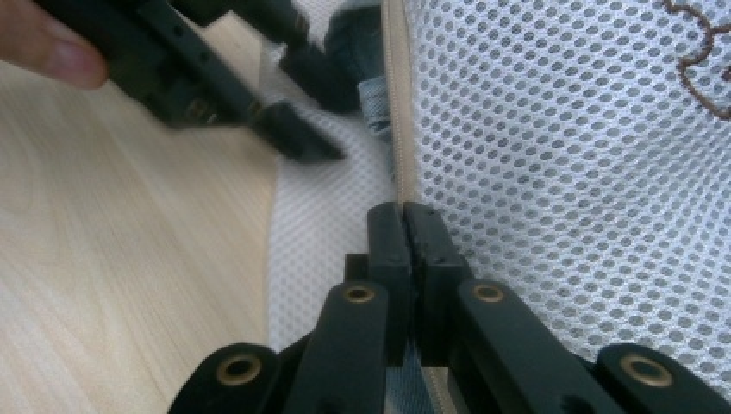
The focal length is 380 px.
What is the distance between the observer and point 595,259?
13.2 centimetres

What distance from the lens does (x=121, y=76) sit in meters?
0.121

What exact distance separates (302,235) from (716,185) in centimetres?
16.7

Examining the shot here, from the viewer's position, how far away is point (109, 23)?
0.362 ft

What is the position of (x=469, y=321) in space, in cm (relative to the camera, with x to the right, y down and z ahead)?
(1.8, 2.0, 6.5)

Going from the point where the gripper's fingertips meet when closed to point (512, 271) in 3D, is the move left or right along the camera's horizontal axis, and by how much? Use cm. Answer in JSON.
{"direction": "right", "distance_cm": 4.5}

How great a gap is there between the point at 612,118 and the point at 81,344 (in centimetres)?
22.8

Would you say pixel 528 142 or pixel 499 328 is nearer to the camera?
pixel 499 328

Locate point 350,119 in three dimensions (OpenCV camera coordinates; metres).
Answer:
(-0.007, -0.044, 0.190)

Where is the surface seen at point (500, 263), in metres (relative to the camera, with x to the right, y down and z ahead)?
(0.050, 0.021, 0.138)

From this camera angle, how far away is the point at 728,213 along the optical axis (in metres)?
0.137

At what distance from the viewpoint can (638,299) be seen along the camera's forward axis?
0.399 ft

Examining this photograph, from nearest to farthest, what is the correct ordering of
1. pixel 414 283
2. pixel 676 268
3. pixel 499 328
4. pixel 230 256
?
1. pixel 499 328
2. pixel 414 283
3. pixel 676 268
4. pixel 230 256

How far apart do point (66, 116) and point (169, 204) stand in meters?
0.076

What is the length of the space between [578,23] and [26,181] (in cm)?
25.2

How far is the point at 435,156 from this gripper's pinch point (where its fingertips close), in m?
0.047

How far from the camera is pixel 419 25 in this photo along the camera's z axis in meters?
0.155

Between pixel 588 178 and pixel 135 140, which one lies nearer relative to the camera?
pixel 588 178

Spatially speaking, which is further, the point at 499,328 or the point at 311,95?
the point at 311,95

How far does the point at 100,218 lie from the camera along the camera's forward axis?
171 mm

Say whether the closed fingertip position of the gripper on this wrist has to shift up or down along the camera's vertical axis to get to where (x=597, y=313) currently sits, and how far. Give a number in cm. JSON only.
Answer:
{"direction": "down", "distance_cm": 2.8}

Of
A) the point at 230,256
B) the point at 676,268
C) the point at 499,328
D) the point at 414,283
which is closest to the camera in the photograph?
the point at 499,328

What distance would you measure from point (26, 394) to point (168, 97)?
0.130 meters

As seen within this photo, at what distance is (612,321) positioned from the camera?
11.8 centimetres

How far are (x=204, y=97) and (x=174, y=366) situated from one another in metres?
0.108

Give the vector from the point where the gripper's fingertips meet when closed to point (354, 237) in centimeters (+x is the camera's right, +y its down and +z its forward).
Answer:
(-1.4, 0.7, 5.5)

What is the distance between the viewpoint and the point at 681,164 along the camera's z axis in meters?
0.142
